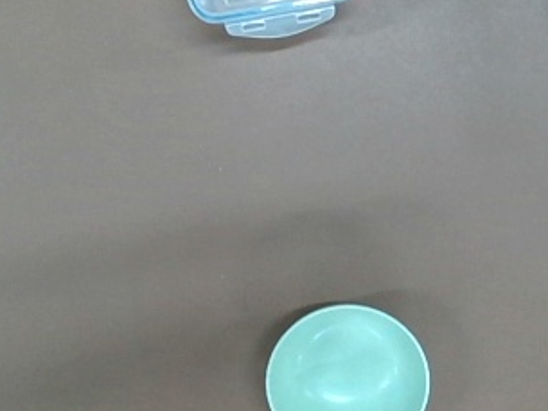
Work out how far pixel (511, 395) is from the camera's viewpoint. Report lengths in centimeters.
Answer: It's 60.8 cm away.
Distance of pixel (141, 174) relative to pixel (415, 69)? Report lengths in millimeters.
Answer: The distance is about 250 mm.
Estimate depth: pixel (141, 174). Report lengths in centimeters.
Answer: Somewhere near 60.7 cm.
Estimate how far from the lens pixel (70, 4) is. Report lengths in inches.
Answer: Looks like 23.2 in.
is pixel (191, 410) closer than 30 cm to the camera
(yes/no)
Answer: No.
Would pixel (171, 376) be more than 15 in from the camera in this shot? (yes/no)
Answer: Yes.
